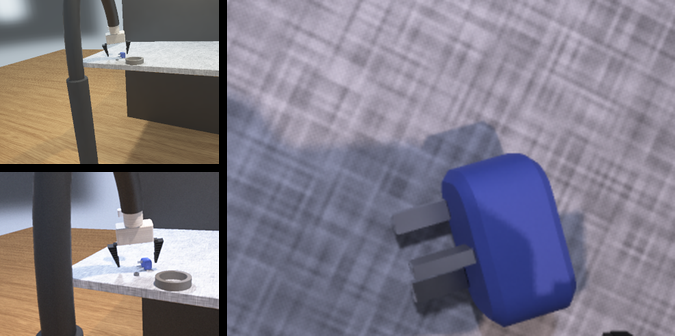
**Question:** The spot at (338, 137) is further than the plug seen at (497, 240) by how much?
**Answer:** About 22 mm.

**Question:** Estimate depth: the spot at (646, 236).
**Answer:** It's roughly 190 mm from the lens.

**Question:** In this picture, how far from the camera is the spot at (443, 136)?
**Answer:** Around 172 mm.

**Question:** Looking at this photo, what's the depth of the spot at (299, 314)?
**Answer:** 163 mm from the camera.

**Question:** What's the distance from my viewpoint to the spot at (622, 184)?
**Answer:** That's 187 mm.

